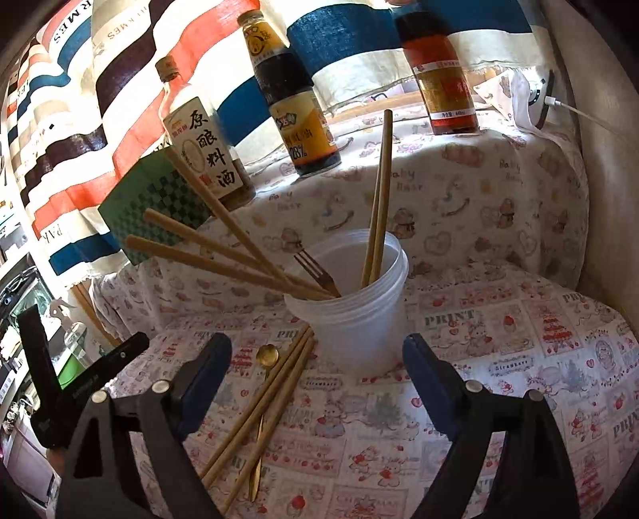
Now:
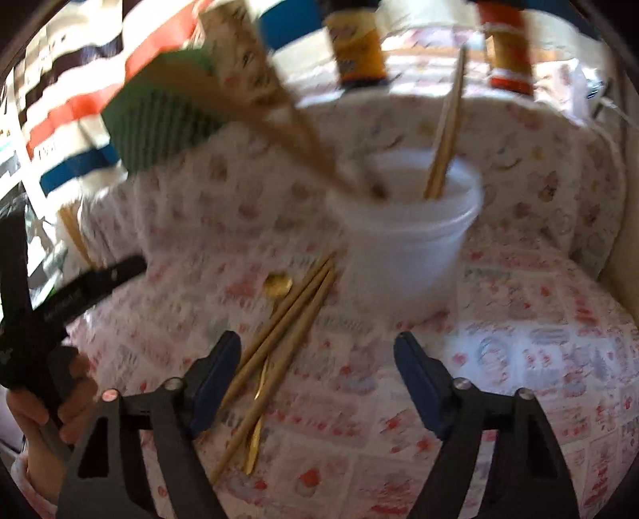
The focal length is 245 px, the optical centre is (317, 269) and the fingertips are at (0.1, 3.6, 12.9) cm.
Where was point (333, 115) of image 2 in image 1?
[290, 203]
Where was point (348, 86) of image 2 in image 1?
[301, 169]
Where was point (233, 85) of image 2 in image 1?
[206, 183]
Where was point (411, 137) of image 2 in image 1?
[360, 210]
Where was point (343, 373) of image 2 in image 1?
[319, 422]
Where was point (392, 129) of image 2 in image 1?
[343, 206]
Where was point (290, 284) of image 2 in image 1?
[277, 354]
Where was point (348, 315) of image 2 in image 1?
[323, 375]
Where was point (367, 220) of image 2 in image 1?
[320, 311]
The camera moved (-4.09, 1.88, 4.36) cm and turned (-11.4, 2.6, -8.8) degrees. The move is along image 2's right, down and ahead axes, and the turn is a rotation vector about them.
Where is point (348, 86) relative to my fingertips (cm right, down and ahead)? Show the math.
Match in image 1: (301, 169)
Lens distortion: too large to triangulate
Depth ≈ 20.6 cm
Right of the camera ≈ 3.3 cm
Down from the camera ≈ -19.5 cm
Offset = (right, down, depth) - fingertips = (3.3, -19.5, 20.6) - (0.1, 3.6, 12.9) = (3.2, -23.1, 7.7) cm
If I closed now, would that point be between the fingertips? no
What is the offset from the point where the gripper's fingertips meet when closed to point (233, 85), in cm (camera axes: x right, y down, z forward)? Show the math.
Match in image 1: (206, 183)
Lens distortion: too large to triangulate
Depth ≈ 20.0 cm
Right of the camera ≈ -9.2 cm
Down from the camera ≈ -20.2 cm
Offset = (right, down, depth) - fingertips = (-9.2, -20.2, 20.0) - (0.1, 3.6, 12.9) = (-9.3, -23.8, 7.1) cm
If I closed now, would that point be between the fingertips? no
